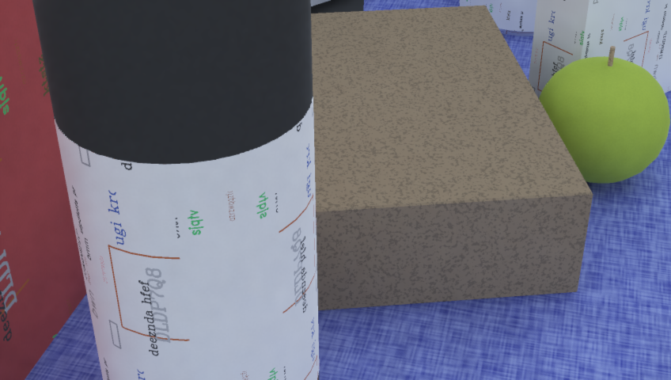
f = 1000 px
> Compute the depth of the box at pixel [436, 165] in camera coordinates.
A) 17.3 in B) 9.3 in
A)
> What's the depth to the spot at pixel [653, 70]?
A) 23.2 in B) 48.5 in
A)
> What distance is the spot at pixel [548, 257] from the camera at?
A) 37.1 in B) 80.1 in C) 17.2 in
C)
